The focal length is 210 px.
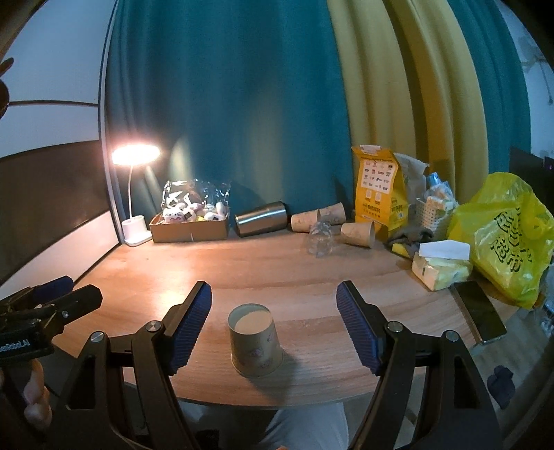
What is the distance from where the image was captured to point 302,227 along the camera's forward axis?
2.070ft

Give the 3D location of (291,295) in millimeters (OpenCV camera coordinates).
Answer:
(31, 127, 382)

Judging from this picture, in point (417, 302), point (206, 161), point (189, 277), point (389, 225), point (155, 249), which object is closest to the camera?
point (417, 302)

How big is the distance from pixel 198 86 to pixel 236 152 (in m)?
0.264

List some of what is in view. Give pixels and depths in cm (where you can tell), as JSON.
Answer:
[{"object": "tan paper cup", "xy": [255, 341], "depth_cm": 20.7}, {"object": "yellow plastic bag", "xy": [506, 235]}, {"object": "wooden table", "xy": [277, 269], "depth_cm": 47.0}, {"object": "lit desk lamp", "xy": [135, 230], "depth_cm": 61.9}, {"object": "clear glass", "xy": [320, 238]}, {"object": "phone", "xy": [479, 313]}]

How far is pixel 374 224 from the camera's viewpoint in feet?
1.725

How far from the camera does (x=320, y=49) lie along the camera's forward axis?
1.679 ft

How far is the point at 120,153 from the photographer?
18.01 inches

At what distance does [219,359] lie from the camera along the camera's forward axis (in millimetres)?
250

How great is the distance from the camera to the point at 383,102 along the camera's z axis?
0.548 m

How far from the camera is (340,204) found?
26.24 inches

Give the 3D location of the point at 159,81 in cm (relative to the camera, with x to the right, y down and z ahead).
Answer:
(-38.0, -47.8, 50.3)

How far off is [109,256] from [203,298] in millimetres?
652

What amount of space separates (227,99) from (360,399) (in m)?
0.765

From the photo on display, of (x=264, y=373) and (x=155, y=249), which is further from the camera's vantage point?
(x=155, y=249)

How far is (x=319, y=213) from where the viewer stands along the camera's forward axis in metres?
0.652

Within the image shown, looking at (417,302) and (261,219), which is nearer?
(417,302)

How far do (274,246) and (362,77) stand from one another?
629 mm
